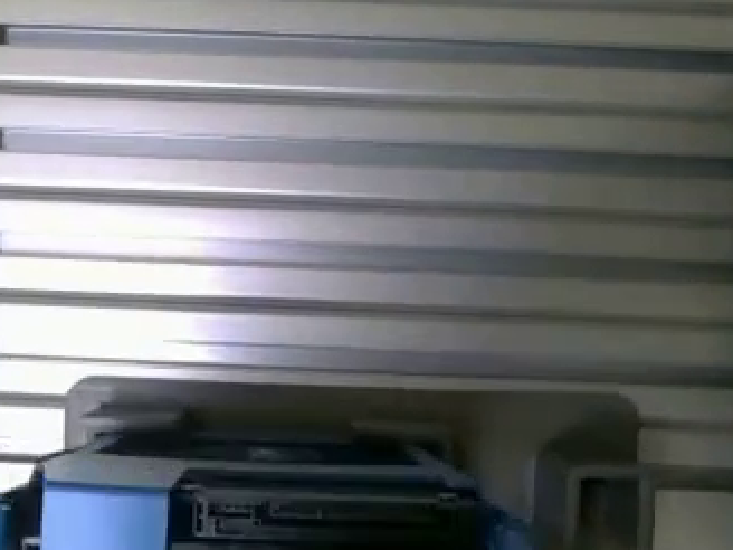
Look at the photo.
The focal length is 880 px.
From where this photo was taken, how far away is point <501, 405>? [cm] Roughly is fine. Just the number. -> 33
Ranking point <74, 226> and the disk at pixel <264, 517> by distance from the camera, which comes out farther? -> point <74, 226>
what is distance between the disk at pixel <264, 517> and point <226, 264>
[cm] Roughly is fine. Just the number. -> 17
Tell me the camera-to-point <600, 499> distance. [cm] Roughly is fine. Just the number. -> 32
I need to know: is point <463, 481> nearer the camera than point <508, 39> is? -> yes
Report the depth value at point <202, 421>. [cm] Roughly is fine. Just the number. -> 33
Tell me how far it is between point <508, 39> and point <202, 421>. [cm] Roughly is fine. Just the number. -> 19
